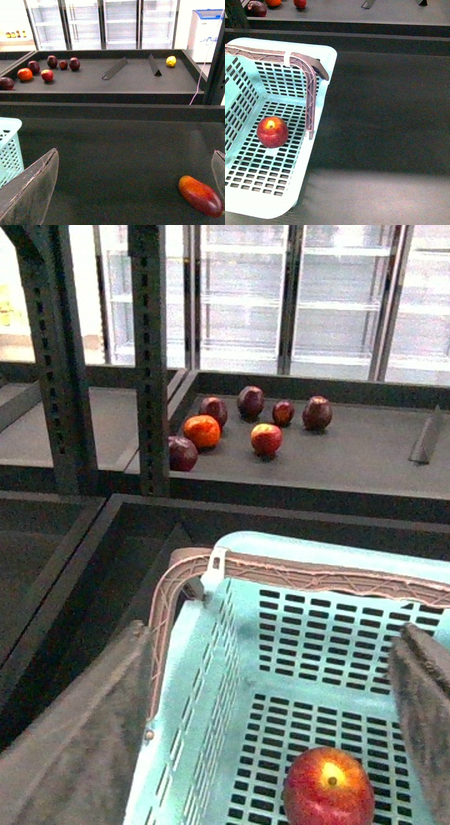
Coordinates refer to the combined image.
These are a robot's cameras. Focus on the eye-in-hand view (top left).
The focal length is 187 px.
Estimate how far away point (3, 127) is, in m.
0.521
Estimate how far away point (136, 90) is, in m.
1.051
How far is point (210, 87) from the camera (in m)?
0.796
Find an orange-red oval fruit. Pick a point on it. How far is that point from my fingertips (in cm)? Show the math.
Where the fingertips would meet: pixel (134, 156), depth ≈ 10.0 cm
Orange-red oval fruit: pixel (200, 195), depth ≈ 46.7 cm
Ahead = object depth - fingertip depth = 46.7 - 10.0 = 36.7 cm
Right of the fingertips ≈ 19.6 cm
Down from the fingertips ≈ 18.1 cm
Total distance = √(ahead² + right² + down²) = √(36.7² + 19.6² + 18.1²) = 45.4 cm
